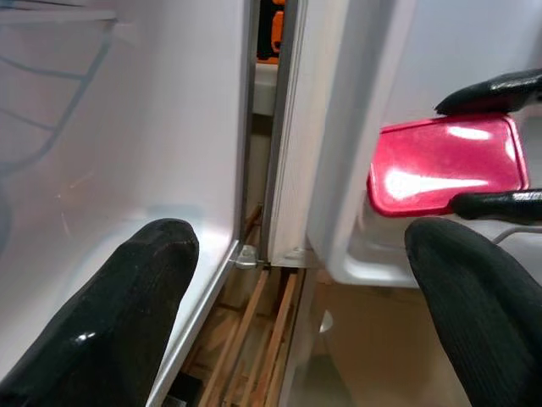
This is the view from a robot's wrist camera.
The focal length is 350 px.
### Along the viewing direction, how far away is pixel (410, 172)?
232 mm

### How far into the scene is pixel (478, 376), counting from the camera?
69 mm

### Given pixel (447, 146) and pixel (146, 175), return the one closer to the camera.
pixel (447, 146)

### the depth at pixel (81, 204)?
333 mm

### 700 mm: is pixel (124, 216) farther than that from the camera? Answer yes or no.
no

### How far back from the lens is pixel (312, 131)?
260 mm

### Give me the direct distance from pixel (81, 204) to pixel (410, 172).
297 mm

### Any idea how far pixel (478, 376) is from pixel (447, 146)?
192 mm

